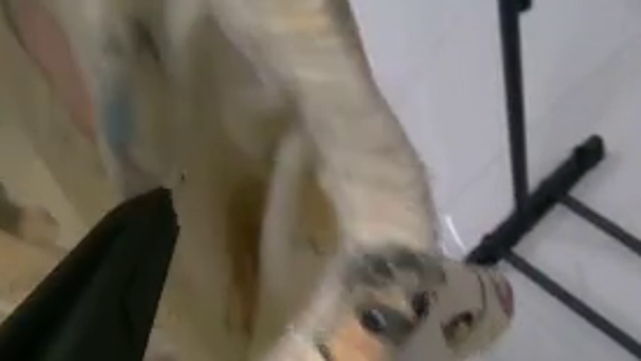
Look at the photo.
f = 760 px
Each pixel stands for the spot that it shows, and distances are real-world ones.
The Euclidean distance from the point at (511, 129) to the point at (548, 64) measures 0.4 metres.
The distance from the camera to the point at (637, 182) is 1.2 metres.
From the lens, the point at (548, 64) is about 1.4 metres away.
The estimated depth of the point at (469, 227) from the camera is 1.2 metres.
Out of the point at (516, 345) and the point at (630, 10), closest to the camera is the point at (516, 345).
